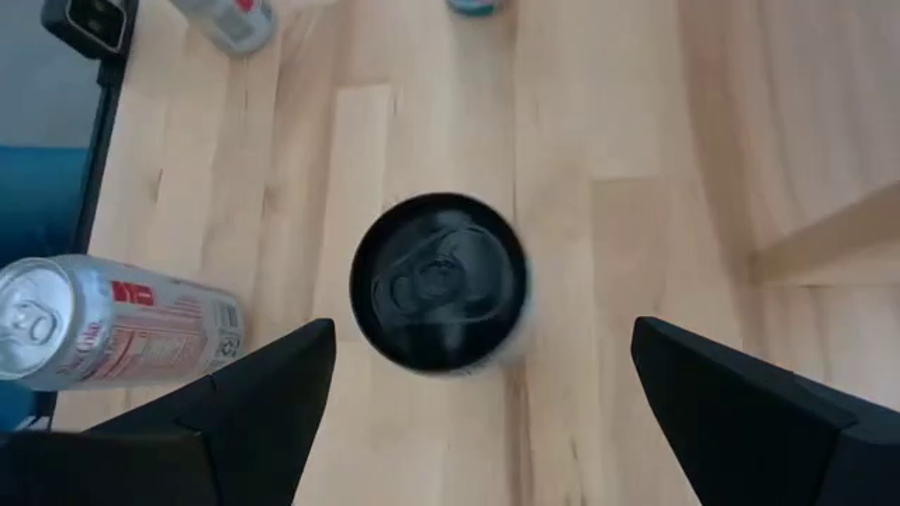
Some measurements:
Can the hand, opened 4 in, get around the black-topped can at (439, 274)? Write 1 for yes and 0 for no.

1

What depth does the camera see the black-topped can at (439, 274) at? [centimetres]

Around 13.4 cm

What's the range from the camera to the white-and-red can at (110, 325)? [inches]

Around 8.0 in

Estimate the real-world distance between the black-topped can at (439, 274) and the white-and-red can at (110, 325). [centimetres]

Around 16.7 cm

